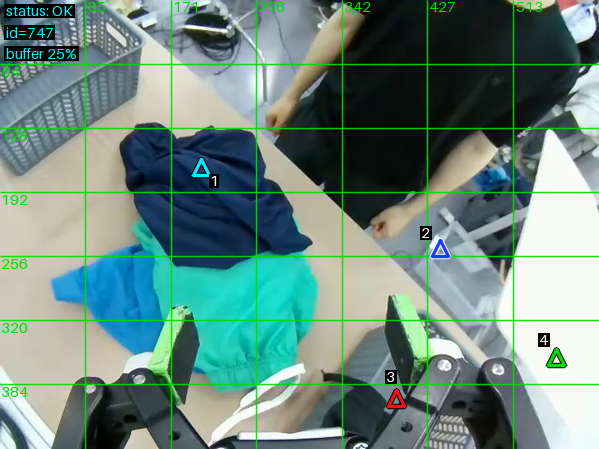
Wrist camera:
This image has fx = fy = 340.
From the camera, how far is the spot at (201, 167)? 40.8 cm
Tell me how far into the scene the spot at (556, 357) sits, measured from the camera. 73.0 cm
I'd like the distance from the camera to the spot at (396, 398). 51.5 cm
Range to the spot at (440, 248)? 186.9 cm
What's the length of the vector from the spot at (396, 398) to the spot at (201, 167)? 47.1 cm
